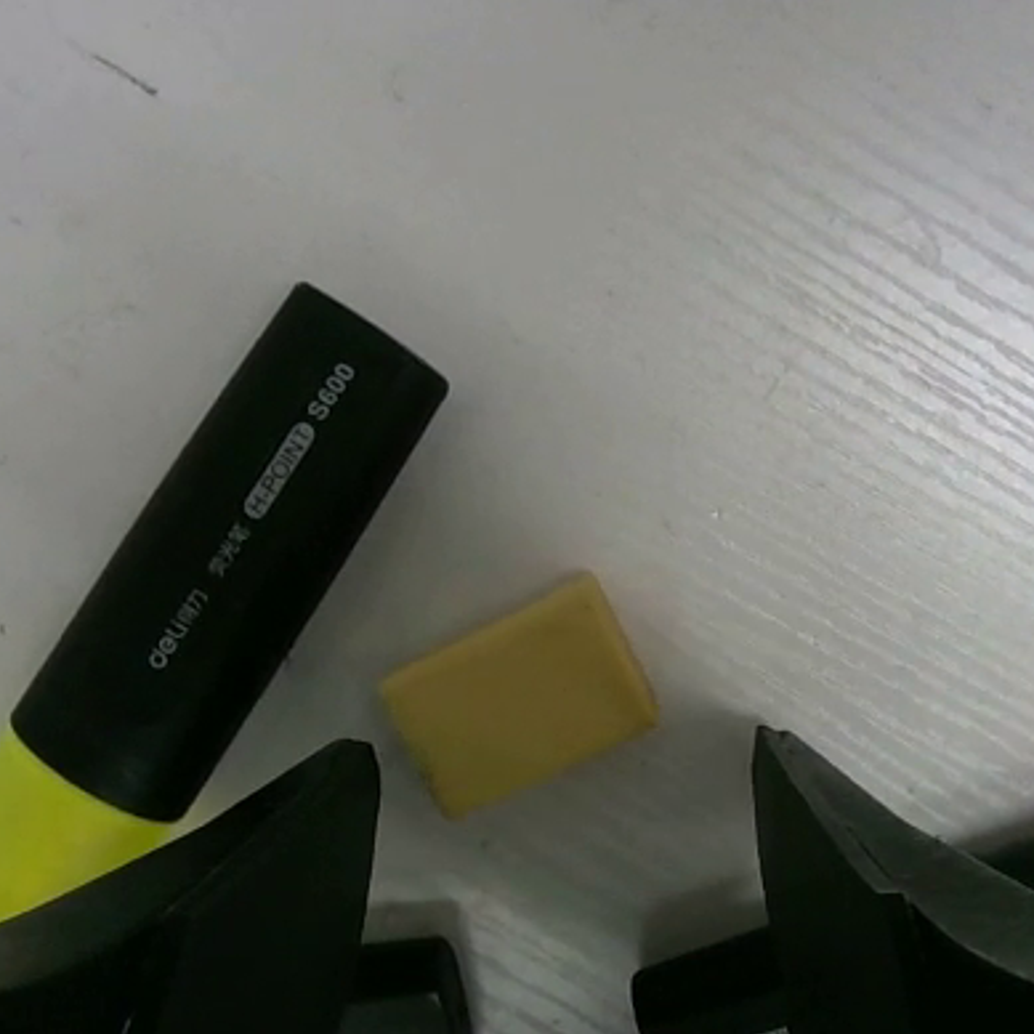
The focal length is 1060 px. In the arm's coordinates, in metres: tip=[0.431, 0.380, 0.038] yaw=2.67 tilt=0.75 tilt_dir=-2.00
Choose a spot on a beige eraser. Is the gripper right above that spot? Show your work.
Beige eraser: at (538, 692)
Going straight down, the gripper lands at: (563, 757)
Gap right in the picture: about -0.002 m
Gap up in the picture: about 0.010 m
Picture right, in the arm's axes = (cos(yaw), sin(yaw)) = (cos(2.67), sin(2.67)) = (-0.891, 0.454)
Picture up, in the arm's axes = (-sin(yaw), cos(yaw)) = (-0.454, -0.891)
Move = gap right * picture right + gap up * picture up = -0.002 * (-0.891, 0.454) + 0.010 * (-0.454, -0.891) = (-0.003, -0.010) m
New position = tip + move = (0.431, 0.380) + (-0.003, -0.010) = (0.428, 0.370) m
Length of the move = sqrt((-0.003)^2 + (-0.010)^2) = 0.010 m
Lined up (within 0.02 m)? 0.010 < 0.02, so yes
